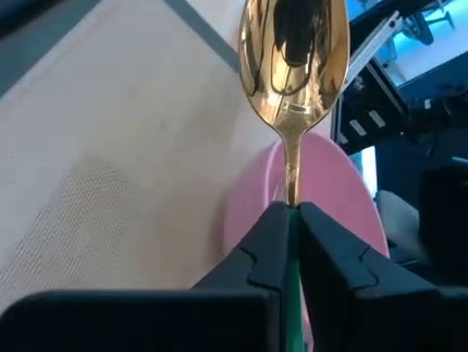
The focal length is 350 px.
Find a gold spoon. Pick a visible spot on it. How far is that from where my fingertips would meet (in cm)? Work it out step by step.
Where the fingertips would meet: pixel (294, 221), depth ≈ 11.0 cm
Gold spoon: pixel (294, 25), depth ≈ 10.7 cm
Ahead = object depth − fingertip depth = 10.7 − 11.0 = -0.3 cm
Right of the fingertips ≈ 0.0 cm
Down from the fingertips ≈ -6.0 cm
Straight-line distance = √(ahead² + right² + down²) = √((-0.3)² + 0.0² + (-6.0)²) = 6.0 cm
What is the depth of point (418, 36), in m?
3.85
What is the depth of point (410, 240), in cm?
67.1
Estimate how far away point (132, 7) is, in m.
0.28
